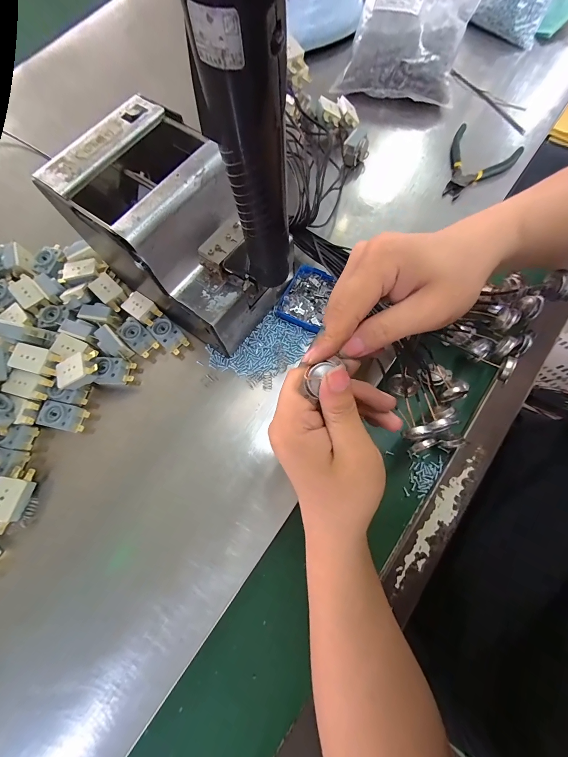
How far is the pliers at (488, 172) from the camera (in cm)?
40.0
